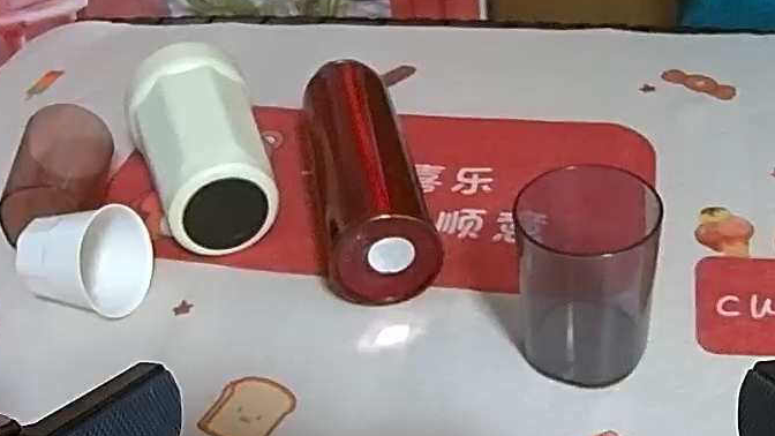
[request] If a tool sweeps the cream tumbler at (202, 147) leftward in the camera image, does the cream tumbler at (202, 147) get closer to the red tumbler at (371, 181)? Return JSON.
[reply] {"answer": "no"}
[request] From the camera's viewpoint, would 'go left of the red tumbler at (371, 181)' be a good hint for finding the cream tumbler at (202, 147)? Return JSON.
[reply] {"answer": "yes"}
